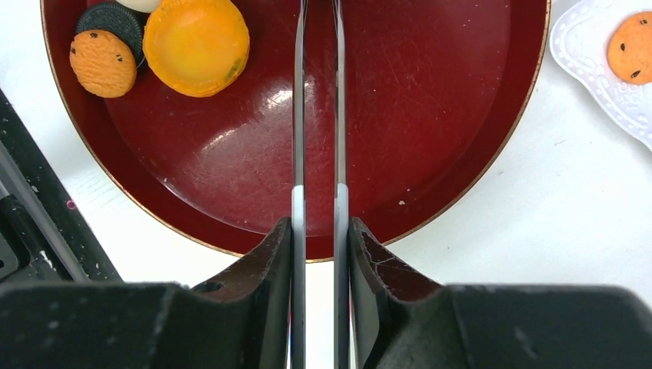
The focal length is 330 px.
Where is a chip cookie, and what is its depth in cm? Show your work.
Pixel: (102, 61)
Opposite edges: (103, 31), (103, 97)
Size in the image = 97 - 31 = 66 px
True size: about 4.0 cm
Distance = focal length * true size / size in the image = 330 * 4.0 / 66 = 20.0 cm
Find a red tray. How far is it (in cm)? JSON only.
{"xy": [193, 154], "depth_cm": 23.3}
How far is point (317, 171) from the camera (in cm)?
23.0
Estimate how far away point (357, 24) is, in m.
0.21
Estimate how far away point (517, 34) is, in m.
0.20
